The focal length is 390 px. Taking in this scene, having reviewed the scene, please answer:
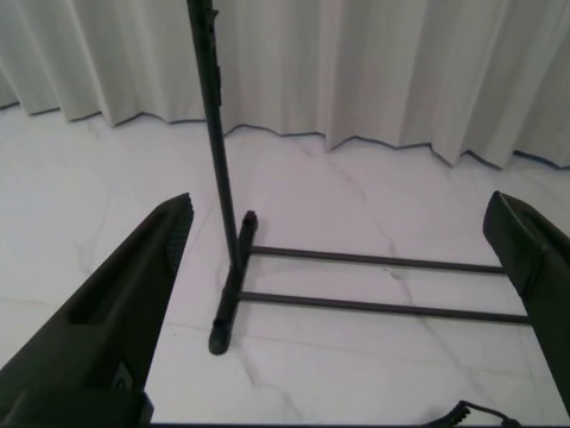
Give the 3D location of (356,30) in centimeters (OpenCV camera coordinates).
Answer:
(21.4, -54.1, 112.1)

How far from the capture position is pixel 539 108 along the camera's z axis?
1.15 metres

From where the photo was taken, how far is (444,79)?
3.871 feet

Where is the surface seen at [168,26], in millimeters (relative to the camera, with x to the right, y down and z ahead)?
(-360, -582, 1214)

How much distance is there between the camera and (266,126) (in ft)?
4.59

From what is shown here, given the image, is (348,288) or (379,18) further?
(379,18)

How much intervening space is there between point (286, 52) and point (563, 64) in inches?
31.76

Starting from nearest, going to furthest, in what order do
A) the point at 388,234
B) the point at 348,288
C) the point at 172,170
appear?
the point at 348,288
the point at 388,234
the point at 172,170

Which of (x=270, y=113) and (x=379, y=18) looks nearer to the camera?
(x=379, y=18)

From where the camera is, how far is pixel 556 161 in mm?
1248

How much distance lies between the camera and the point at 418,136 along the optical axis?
131.4 centimetres

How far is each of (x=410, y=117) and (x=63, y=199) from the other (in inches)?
43.54

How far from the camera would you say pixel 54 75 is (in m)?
1.34

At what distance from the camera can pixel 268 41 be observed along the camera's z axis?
1.20 metres

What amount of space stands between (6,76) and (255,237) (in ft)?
3.74

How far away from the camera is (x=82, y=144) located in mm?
1358

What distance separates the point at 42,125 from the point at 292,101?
0.92 meters

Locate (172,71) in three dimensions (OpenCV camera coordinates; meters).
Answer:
(-0.375, -0.479, 1.320)

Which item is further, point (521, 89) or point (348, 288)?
point (521, 89)

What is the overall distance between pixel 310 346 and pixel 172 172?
0.73 meters

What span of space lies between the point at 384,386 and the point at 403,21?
0.97m

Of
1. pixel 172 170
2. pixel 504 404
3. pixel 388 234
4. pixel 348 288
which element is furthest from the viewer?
pixel 172 170

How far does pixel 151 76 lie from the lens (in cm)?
135.7
